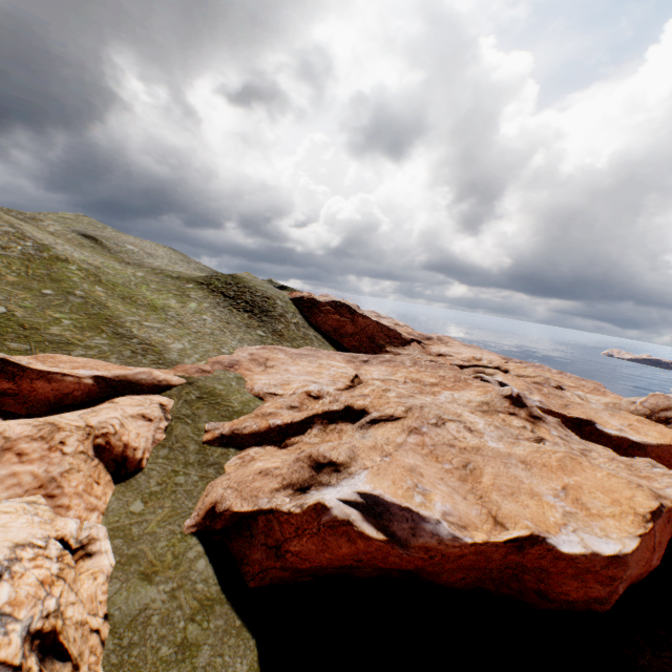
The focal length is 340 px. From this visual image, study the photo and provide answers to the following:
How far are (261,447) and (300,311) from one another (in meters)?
39.9

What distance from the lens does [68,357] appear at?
2548cm

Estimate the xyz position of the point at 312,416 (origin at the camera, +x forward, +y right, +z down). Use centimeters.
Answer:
(2712, -191, 648)

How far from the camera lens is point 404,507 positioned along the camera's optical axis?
56.5ft

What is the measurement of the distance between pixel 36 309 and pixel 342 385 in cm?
2945

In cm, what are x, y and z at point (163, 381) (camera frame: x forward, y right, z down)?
(2723, -1400, 370)

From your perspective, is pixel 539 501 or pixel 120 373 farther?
pixel 120 373

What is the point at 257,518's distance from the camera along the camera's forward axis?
18.0 metres

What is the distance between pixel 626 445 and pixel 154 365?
175 ft

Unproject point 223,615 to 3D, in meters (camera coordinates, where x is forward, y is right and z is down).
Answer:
(15.07, -5.06, 12.55)

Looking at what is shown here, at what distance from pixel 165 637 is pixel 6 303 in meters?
30.4

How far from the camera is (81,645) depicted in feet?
38.2

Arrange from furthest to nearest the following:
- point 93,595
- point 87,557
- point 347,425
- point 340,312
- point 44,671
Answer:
1. point 340,312
2. point 347,425
3. point 87,557
4. point 93,595
5. point 44,671

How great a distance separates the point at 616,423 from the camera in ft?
149

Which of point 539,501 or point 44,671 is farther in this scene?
point 539,501

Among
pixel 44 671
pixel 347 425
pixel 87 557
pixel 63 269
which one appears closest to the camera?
pixel 44 671

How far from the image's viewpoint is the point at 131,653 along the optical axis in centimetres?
1296

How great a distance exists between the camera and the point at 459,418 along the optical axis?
1252 inches

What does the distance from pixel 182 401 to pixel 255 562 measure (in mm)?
14218

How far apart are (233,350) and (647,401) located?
69865 mm

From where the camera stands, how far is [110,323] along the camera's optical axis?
33.2 metres

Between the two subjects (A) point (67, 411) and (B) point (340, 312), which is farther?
(B) point (340, 312)

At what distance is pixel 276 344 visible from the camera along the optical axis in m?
47.5
